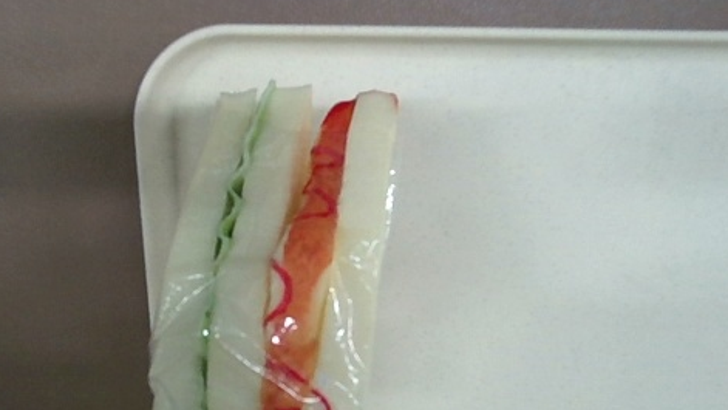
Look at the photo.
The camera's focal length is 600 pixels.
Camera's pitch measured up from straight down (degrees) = 13
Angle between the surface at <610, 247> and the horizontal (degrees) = 0
